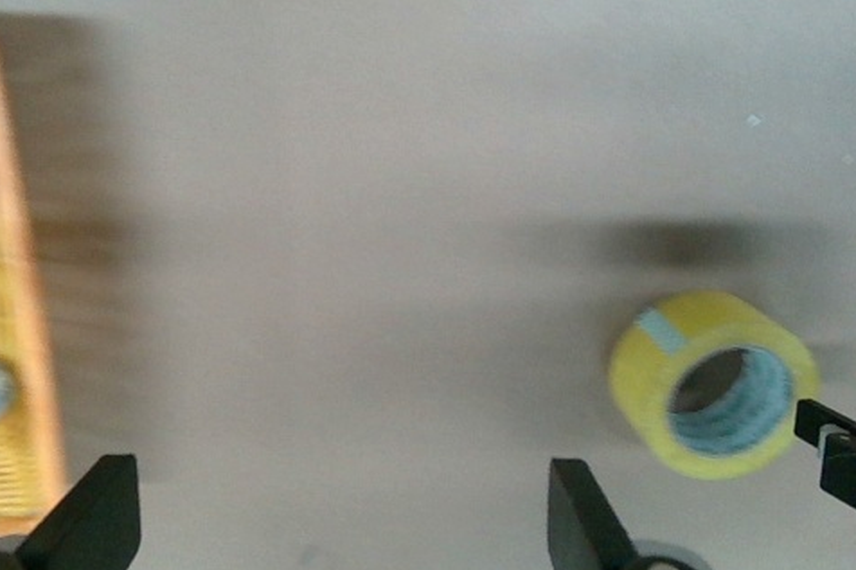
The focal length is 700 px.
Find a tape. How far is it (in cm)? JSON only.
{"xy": [695, 344], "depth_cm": 40.0}
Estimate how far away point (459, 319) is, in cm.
43.8
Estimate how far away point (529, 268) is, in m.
0.43
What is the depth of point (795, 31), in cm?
40.1
